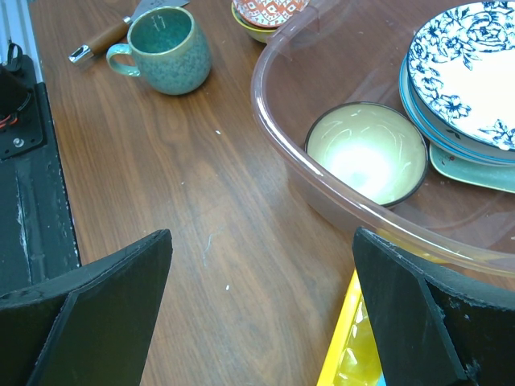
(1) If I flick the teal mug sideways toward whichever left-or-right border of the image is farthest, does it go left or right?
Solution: right
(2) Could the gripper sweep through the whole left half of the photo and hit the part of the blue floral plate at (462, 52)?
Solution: no
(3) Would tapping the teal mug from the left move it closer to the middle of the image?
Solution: yes
